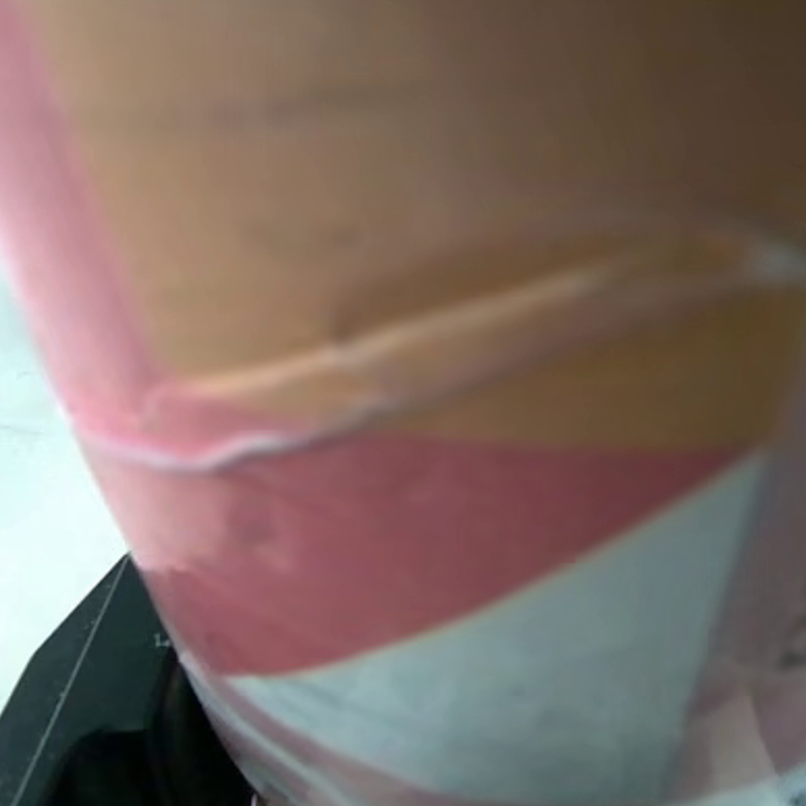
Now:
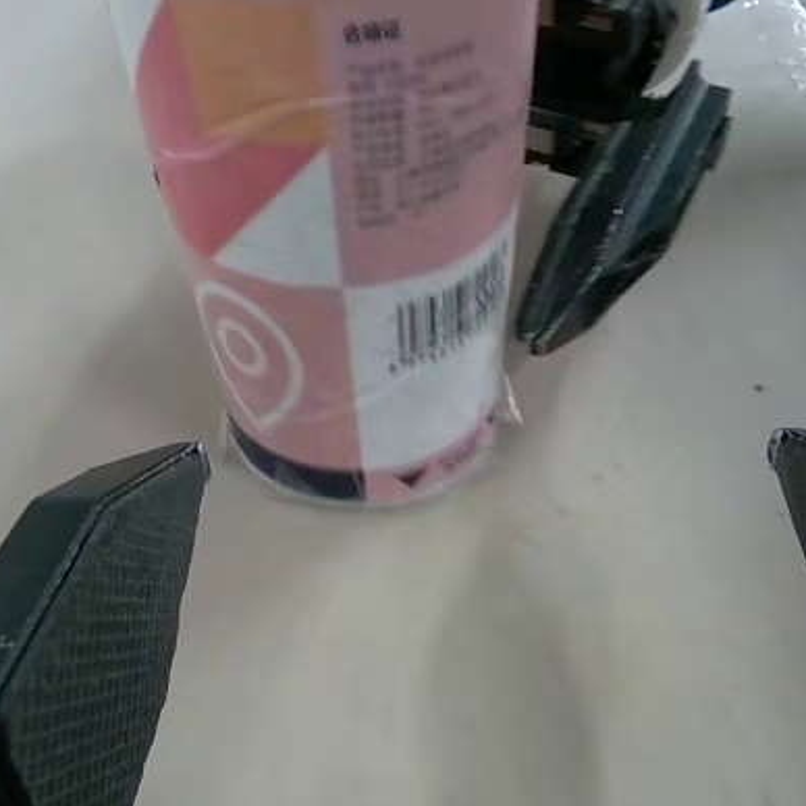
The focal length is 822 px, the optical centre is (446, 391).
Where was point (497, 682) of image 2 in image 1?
out of view
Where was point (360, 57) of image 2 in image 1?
moved
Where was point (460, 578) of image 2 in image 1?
out of view
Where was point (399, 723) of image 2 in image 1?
out of view
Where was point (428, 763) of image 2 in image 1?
out of view
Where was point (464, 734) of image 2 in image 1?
out of view
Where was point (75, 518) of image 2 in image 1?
on the gripper
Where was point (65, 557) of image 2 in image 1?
on the gripper
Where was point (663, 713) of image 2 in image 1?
out of view
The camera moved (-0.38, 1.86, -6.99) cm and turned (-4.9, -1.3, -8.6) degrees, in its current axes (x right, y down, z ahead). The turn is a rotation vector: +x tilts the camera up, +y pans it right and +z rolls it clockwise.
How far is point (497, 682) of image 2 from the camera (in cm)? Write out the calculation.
In image 1: out of view, so can't triangulate
Estimated depth ~ 13.6 cm
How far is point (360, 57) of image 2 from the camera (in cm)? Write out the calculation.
In image 1: it moved, so can't triangulate
Estimated depth ~ 9.8 cm
